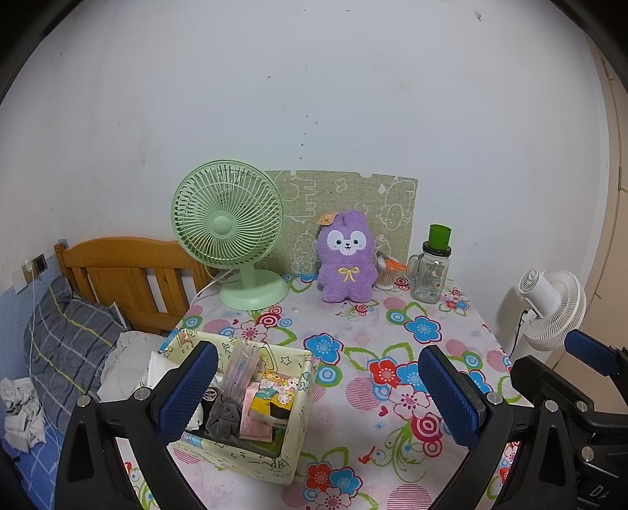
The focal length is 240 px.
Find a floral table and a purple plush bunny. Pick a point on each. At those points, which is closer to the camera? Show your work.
Floral table: pixel (393, 353), depth ≈ 38.1 cm
Purple plush bunny: pixel (345, 261), depth ≈ 50.4 cm
Compare the depths: 38.1 < 50.4
Closer: floral table
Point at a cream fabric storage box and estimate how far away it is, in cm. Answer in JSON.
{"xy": [243, 404], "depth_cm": 24.8}
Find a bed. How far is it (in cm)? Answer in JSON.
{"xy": [124, 269], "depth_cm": 63.7}
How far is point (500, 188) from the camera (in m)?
0.48
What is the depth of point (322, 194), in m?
0.55
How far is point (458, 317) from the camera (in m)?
0.46
